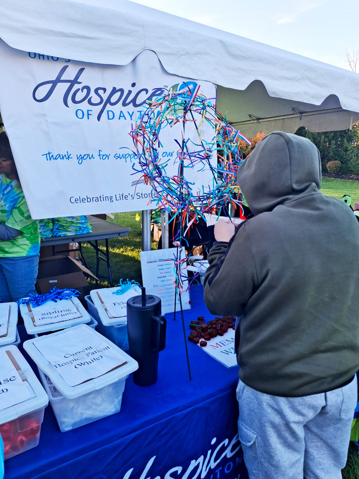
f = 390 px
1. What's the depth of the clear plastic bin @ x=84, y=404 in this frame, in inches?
41.0 inches
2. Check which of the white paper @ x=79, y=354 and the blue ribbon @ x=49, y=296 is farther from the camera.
the blue ribbon
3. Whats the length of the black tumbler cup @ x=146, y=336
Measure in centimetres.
28.7 centimetres
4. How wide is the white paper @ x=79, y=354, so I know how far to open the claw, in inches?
6.9 inches
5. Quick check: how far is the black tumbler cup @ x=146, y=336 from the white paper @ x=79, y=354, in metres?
0.198 metres
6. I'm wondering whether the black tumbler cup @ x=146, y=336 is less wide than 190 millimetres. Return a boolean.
true
